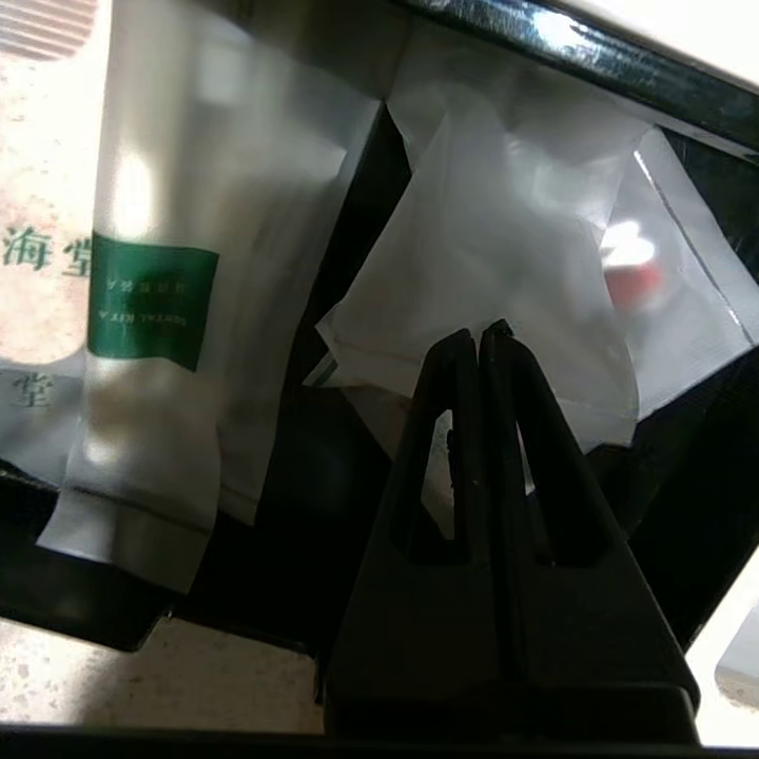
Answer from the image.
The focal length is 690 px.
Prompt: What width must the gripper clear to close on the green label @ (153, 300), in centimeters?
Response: It measures about 2.5 cm.

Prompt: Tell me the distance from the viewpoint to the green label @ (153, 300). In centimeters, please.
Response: Roughly 15.0 cm from the viewpoint.

